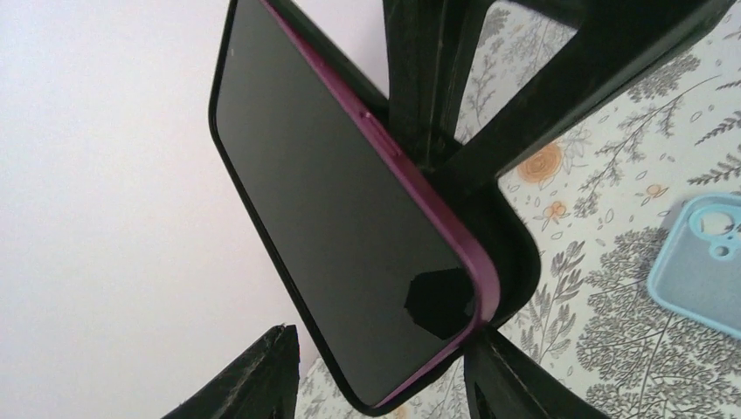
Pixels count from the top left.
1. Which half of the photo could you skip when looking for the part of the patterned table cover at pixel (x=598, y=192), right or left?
Left.
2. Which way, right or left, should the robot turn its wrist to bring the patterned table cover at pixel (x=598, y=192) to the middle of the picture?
Right.
